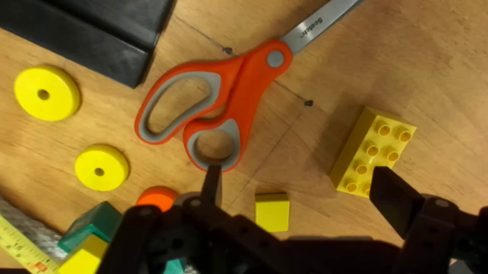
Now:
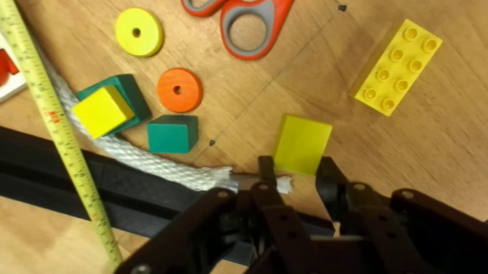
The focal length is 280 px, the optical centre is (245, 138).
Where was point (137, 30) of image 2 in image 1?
[99, 170]
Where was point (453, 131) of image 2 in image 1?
[436, 186]
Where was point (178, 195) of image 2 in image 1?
out of view
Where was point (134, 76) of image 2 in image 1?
[109, 202]
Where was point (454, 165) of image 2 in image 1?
hidden
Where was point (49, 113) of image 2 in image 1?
[35, 265]
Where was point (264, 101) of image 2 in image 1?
[246, 197]
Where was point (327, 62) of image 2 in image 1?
[303, 153]
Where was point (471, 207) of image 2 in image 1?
hidden
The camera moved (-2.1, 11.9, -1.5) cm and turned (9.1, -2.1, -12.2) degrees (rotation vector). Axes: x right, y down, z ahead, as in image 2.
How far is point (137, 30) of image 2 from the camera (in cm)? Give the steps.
In image 1: (99, 170)
Lens distortion: small
Without the rotation = (99, 170) rotated by (-9.1, 2.1, 12.2) degrees = (101, 184)
Shift in y = 184 − 30 = 154 px
Pixels from centre = 184 − 138 = 46 px
Depth = (focal length × move down − pixels from centre × move ahead) / shift = (280 × 11.9 − 46 × (-1.5)) / 154 = (3332 − (-69)) / 154 = 3401 / 154 = 22.1 cm
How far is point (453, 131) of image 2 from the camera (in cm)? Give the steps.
In image 1: (436, 186)
Lens distortion: small
Without the rotation = (436, 186) rotated by (-9.1, 2.1, 12.2) degrees = (442, 280)
Shift in y = 280 − 131 = 149 px
Pixels from centre = 280 − 138 = 142 px
Depth = (focal length × move down − pixels from centre × move ahead) / shift = (280 × 11.9 − 142 × (-1.5)) / 149 = (3332 − (-213)) / 149 = 3545 / 149 = 23.8 cm
